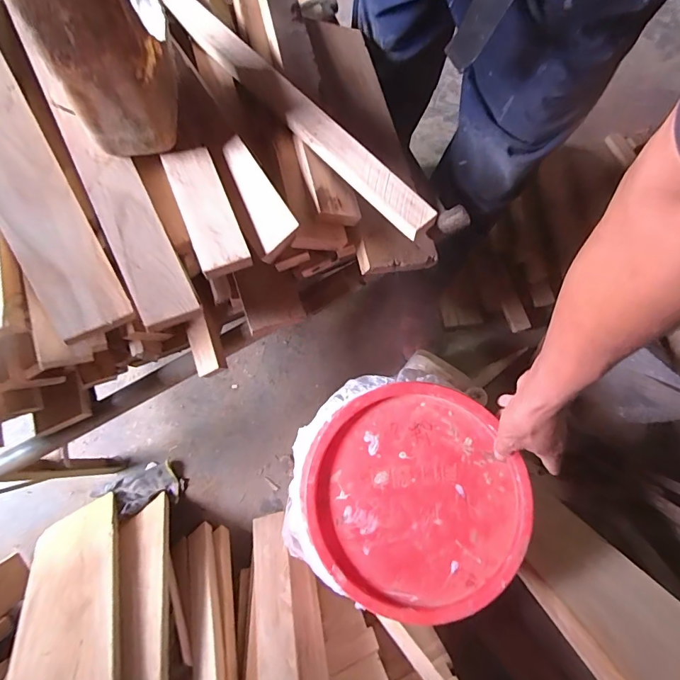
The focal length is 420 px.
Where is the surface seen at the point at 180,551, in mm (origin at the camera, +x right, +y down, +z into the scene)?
(-314, 418, 824)

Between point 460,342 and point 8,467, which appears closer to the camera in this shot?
point 8,467

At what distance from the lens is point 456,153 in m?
0.589

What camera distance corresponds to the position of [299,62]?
540 mm

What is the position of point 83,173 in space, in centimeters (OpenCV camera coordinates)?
(-26.5, -17.3, 43.2)

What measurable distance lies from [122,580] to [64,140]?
661 millimetres

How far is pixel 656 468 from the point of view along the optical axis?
2.822ft

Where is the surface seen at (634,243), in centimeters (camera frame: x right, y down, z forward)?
(19.4, -6.4, 27.5)

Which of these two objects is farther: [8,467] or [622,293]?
[8,467]

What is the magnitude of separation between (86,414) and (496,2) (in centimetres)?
64.6

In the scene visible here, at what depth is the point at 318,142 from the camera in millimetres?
463

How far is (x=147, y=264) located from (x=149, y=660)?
0.533 meters

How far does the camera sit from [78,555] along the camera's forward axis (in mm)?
750

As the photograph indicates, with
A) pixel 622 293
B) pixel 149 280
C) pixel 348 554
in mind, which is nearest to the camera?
pixel 622 293

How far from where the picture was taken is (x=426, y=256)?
521 millimetres

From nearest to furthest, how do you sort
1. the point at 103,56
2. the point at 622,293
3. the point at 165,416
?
the point at 622,293 → the point at 103,56 → the point at 165,416

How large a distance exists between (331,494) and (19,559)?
713mm

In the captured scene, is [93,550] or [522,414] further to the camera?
[93,550]

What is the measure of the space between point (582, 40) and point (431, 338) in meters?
0.661

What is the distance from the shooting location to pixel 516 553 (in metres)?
0.527

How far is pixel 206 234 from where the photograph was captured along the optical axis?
42.6 centimetres

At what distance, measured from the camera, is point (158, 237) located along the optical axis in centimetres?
42.0

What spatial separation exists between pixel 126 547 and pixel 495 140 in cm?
89.4
